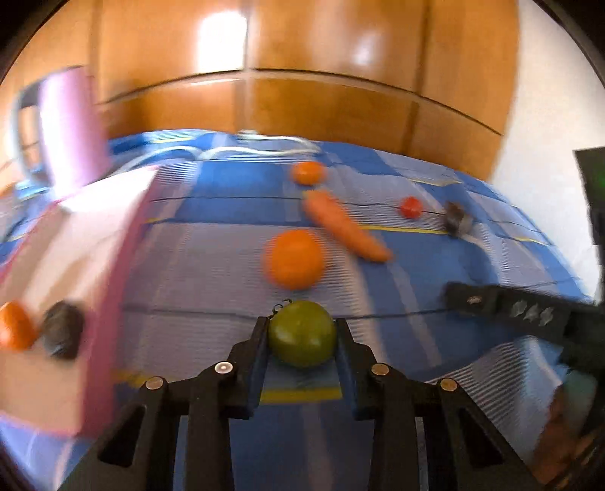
Prompt: Suppose a radar at the camera lens pinged once. Would the echo off the small orange near (308, 173) arrive after the echo off the green fruit near (303, 333)?
Response: yes

Prompt: Dragging the red tomato near (411, 207) to the left in the image: away from the centre or toward the centre?
Response: toward the centre

Prompt: Relative to the pink box near (114, 264), is steering to the right a move toward or away from it?
Response: away from

Prompt: With image rows numbered from the top starting at zero, is the row number of the carrot larger than that of the green fruit near (303, 333)?
Response: no

Prompt: If a pointer landed on the red tomato near (411, 207) when it was meant for the green fruit near (303, 333), which direction would correct it, left or right?
Response: left

